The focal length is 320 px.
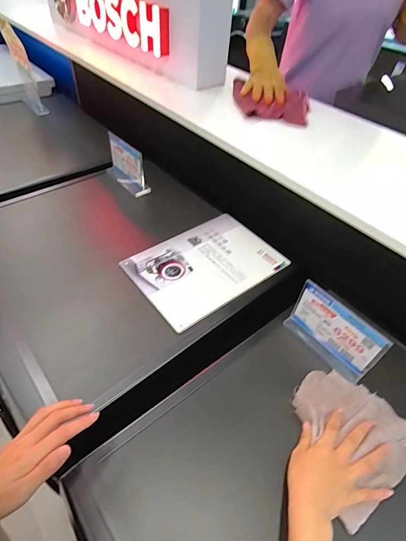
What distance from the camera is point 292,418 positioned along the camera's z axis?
483 millimetres

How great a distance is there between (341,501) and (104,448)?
0.304 meters

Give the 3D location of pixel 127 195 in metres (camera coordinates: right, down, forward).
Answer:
(-0.200, -0.199, 0.851)

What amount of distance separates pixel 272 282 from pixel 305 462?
33.8cm

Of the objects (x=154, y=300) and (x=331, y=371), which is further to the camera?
(x=154, y=300)

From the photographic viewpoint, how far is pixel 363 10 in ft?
3.079

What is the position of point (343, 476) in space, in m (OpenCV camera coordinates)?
(0.175, 0.255, 0.401)

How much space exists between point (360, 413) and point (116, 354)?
0.389m

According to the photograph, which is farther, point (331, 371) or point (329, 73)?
point (329, 73)

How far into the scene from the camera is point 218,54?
32.15 inches

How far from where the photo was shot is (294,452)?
1.396ft

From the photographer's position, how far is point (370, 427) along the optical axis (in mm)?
460

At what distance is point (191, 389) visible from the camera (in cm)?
49.7

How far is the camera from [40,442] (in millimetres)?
347

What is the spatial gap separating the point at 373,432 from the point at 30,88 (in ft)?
5.209

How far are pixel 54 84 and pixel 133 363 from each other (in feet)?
4.350

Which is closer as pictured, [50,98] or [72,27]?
[72,27]

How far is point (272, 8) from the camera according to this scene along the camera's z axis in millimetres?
901

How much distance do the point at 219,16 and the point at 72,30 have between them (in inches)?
28.34

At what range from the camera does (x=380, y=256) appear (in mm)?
782

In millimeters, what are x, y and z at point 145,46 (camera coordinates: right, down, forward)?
(-151, -590, 846)

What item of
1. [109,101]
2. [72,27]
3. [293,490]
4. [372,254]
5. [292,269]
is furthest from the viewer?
[72,27]

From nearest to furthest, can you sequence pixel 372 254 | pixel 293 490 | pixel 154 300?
pixel 293 490 → pixel 154 300 → pixel 372 254
